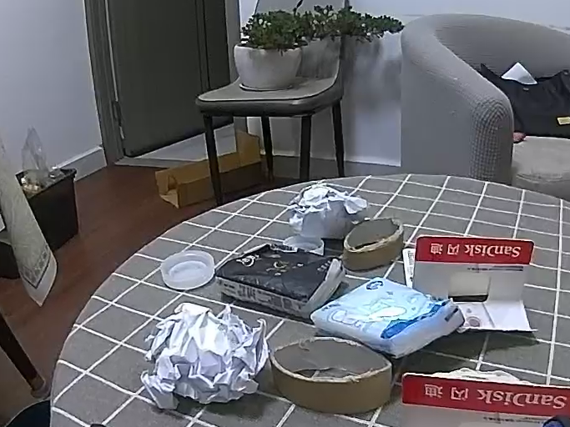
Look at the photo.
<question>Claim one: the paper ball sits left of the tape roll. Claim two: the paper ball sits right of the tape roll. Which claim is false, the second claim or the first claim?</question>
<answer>The second claim.</answer>
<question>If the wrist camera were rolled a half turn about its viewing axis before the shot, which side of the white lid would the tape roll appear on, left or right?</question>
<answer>Left.</answer>
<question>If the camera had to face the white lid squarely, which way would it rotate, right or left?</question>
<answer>Left.</answer>
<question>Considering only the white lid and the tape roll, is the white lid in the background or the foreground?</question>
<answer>The background.</answer>
